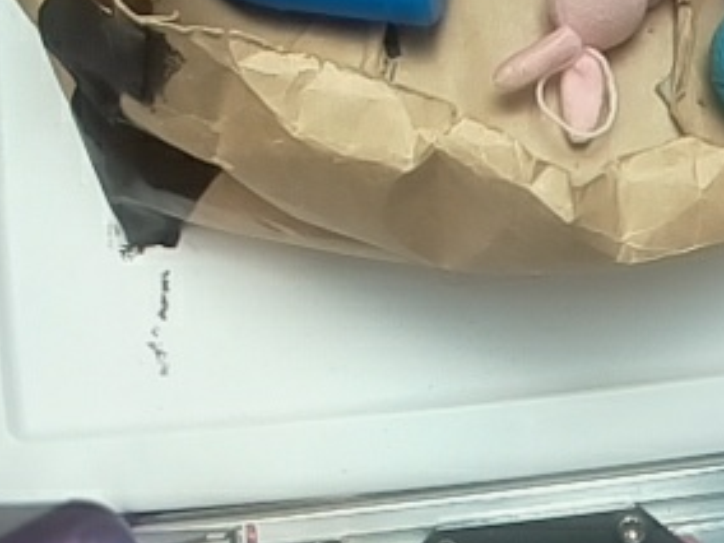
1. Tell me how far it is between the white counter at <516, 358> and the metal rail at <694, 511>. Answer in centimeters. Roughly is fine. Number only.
8
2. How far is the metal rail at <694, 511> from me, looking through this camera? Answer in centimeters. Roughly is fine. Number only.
27
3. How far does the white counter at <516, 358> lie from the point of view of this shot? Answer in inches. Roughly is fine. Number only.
11
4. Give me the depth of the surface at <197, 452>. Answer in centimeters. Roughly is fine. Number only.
29
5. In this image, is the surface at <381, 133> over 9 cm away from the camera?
Yes
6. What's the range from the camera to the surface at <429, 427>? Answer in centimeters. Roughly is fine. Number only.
28
